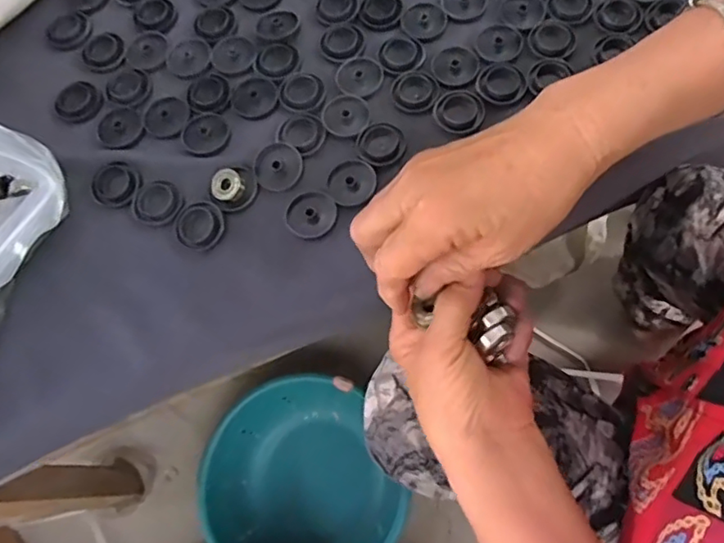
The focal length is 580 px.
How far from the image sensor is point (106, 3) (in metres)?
0.48

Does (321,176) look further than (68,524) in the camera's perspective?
No

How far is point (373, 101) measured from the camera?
1.340ft

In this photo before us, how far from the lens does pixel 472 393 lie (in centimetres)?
29.1

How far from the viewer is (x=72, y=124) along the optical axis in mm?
440

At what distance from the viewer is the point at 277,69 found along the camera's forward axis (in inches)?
16.90

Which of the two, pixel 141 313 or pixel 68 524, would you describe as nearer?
pixel 141 313

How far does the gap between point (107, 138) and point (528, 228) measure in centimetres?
31.7

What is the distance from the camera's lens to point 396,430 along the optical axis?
1.228 ft

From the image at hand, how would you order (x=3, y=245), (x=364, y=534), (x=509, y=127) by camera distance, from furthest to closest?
(x=364, y=534), (x=3, y=245), (x=509, y=127)

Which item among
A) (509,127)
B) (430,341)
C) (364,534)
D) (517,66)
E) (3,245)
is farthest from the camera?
(364,534)

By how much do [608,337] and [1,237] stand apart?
2.376 ft

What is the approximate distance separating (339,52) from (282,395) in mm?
511

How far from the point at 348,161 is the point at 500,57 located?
137 mm

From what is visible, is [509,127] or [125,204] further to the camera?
[125,204]

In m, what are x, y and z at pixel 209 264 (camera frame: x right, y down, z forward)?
(-0.098, -0.004, 0.387)

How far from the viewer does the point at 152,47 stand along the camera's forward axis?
1.490 feet

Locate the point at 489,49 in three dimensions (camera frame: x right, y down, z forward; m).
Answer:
(0.093, -0.161, 0.411)

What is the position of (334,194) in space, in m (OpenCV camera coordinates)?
(-0.017, -0.051, 0.388)

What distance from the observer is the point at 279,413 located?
0.81 m

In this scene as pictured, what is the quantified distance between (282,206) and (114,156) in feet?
0.42

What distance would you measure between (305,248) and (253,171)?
0.07 metres

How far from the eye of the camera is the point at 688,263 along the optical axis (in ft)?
1.47
